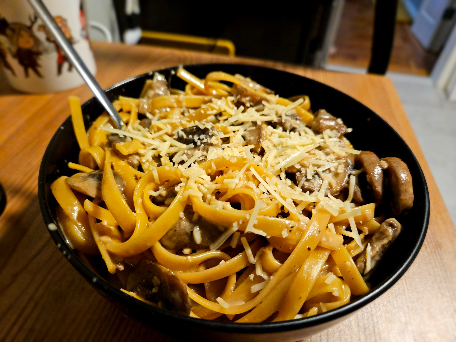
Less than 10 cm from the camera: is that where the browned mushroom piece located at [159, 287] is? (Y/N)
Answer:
N
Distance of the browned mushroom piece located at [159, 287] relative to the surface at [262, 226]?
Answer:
Roughly 4.3 cm.
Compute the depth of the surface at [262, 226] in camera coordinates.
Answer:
Roughly 15.6 cm.
